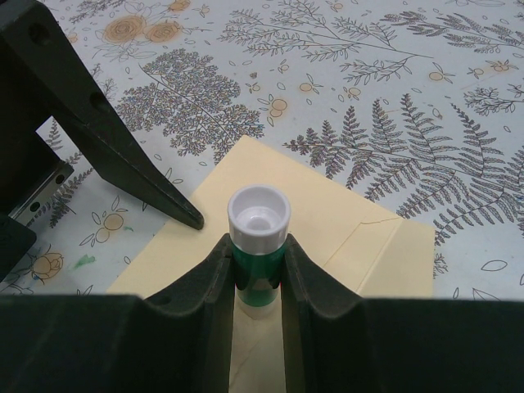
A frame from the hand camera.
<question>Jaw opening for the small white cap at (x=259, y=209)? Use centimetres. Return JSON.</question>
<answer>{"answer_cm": 1.8}</answer>
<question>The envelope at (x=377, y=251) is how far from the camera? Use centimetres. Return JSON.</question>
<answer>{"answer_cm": 16.7}</answer>
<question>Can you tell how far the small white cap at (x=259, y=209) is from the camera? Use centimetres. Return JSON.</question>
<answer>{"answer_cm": 10.3}</answer>
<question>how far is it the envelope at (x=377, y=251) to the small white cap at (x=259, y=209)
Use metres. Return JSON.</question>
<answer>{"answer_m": 0.092}</answer>
